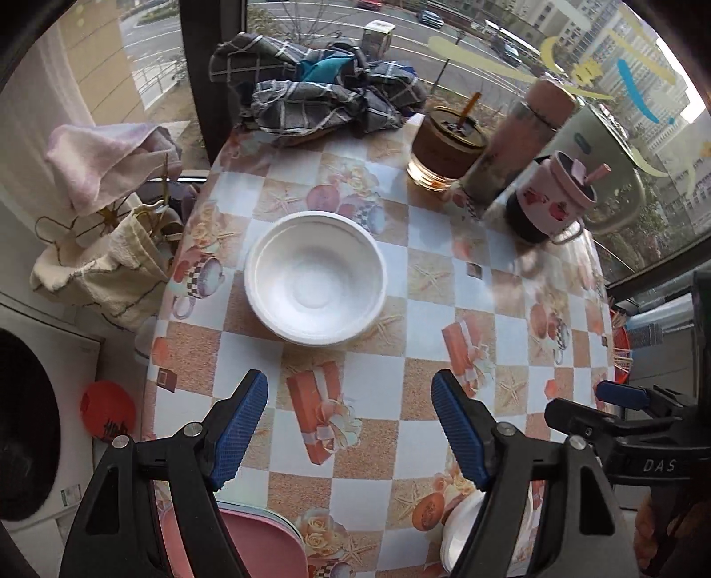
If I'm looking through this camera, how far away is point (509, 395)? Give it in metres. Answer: 0.284m
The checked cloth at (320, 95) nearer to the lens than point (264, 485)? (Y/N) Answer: N
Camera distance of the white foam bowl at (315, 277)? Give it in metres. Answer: 0.279m
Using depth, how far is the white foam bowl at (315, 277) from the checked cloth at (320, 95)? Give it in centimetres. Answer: 22.3cm
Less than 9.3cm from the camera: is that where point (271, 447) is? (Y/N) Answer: N
